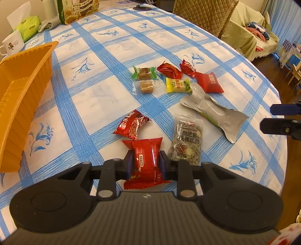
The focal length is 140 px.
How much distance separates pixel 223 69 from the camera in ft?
0.955

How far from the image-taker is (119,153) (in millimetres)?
174

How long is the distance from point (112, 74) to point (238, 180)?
9.81 inches

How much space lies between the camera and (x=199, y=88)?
0.206 meters

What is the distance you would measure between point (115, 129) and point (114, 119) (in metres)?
0.017

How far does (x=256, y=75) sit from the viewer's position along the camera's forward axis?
0.302 meters

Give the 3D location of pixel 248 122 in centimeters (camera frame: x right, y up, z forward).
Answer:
(19.3, -0.6, 21.5)

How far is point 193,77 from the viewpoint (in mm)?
258

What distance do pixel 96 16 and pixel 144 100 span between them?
486mm

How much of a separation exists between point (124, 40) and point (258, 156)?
393 mm

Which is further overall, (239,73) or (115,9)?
(115,9)

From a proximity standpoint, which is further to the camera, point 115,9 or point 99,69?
point 115,9

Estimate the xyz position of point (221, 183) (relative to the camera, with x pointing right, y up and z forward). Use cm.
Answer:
(4.0, -3.5, 6.3)

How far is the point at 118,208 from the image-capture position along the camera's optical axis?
0.050m

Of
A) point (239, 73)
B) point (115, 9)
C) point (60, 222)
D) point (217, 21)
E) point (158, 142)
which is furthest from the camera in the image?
point (217, 21)

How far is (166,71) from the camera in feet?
0.791

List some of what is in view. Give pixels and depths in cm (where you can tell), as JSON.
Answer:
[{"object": "orange plastic bin", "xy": [20, 98]}, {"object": "table", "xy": [116, 24], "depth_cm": 37.6}, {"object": "small red wrapper", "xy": [132, 126], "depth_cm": 18.1}, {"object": "red snack packet", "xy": [146, 160], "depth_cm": 14.0}, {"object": "clear sesame-snack pack", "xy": [187, 141]}, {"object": "silver foil pouch", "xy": [214, 111], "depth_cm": 19.6}]

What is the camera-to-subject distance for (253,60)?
155.8cm
